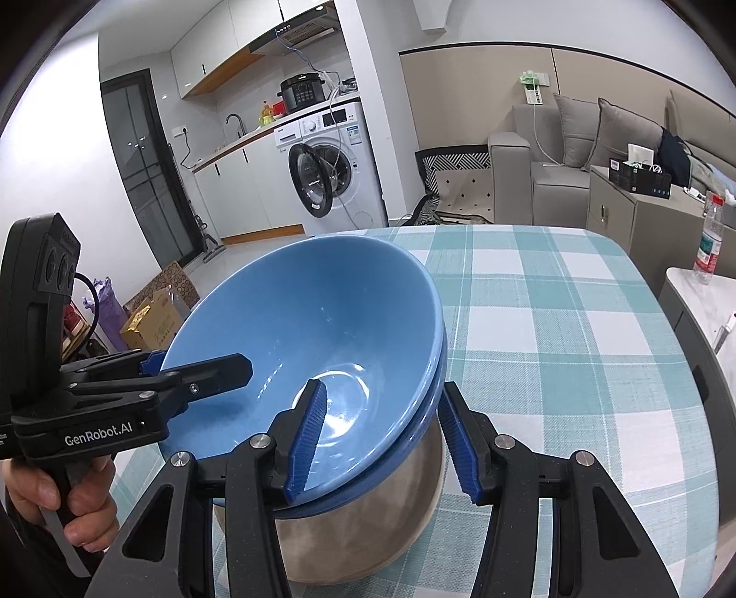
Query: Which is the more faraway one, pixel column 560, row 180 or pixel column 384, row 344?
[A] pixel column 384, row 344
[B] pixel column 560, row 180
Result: B
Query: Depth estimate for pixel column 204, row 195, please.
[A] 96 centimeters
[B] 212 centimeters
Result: B
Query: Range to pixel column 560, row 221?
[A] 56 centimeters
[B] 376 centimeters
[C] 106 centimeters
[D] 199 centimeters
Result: C
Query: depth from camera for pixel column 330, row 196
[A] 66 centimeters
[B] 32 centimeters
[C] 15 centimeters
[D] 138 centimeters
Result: D
